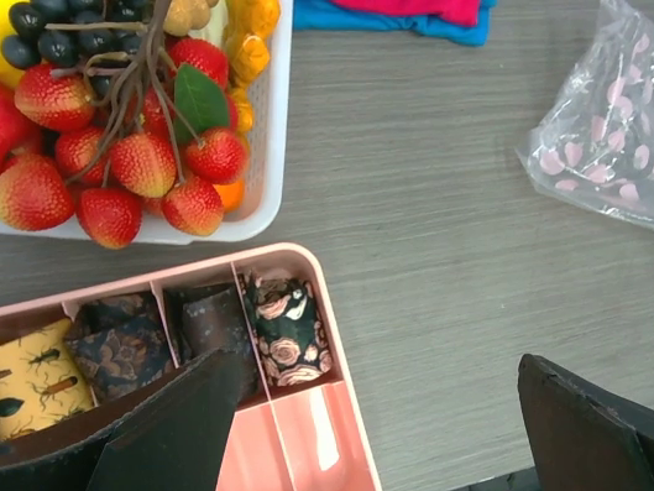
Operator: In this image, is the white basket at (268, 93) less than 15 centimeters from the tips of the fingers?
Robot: No.
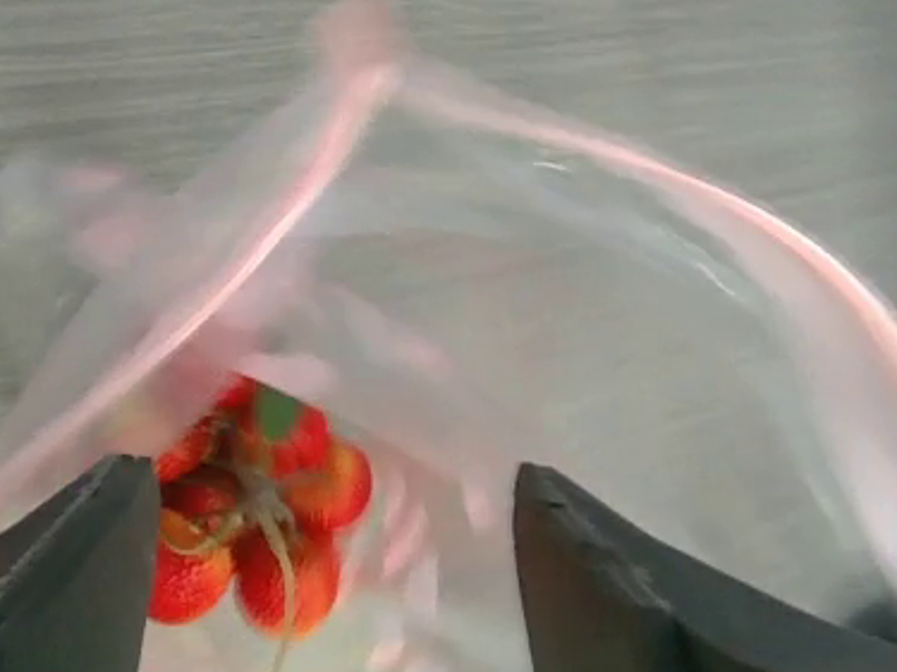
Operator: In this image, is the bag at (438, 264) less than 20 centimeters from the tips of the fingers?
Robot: No.
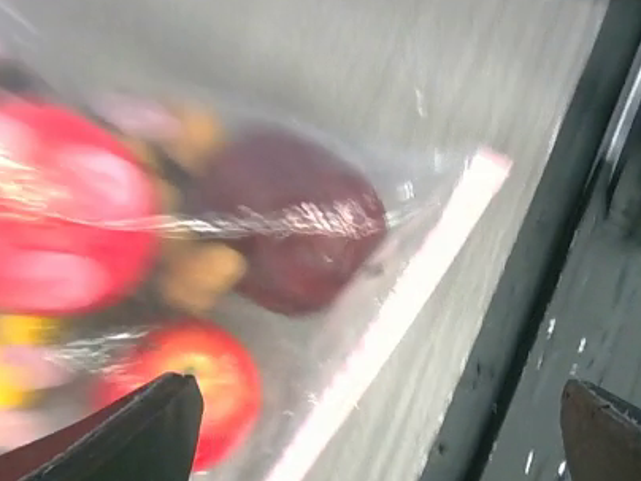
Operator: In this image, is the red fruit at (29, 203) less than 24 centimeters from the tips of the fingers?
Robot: Yes.
